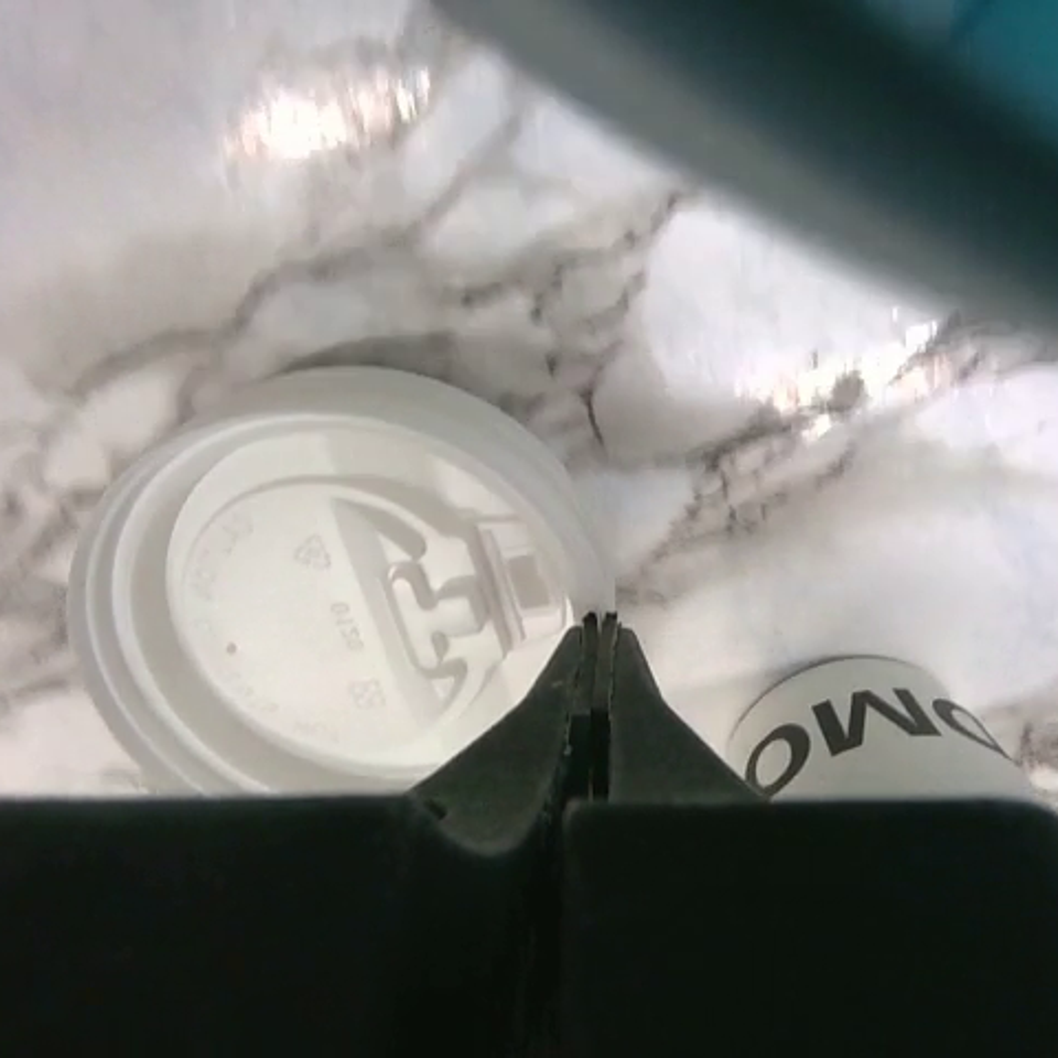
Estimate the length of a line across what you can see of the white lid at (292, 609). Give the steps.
Physical size ≈ 9.8 cm
Opposite edges: (115, 733), (535, 441)
Apparent size = √((535 - 115)² + (733 - 441)²) = 512 px
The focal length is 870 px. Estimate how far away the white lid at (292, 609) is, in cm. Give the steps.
Depth = focal length × physical size / apparent size = 870 × 9.8 / 512 = 16.7 cm
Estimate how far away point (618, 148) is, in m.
0.153
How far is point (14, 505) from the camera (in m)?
0.173
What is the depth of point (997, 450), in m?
0.187
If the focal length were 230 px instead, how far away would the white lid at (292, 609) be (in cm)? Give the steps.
Depth = focal length × physical size / apparent size = 230 × 9.8 / 512 = 4.4 cm
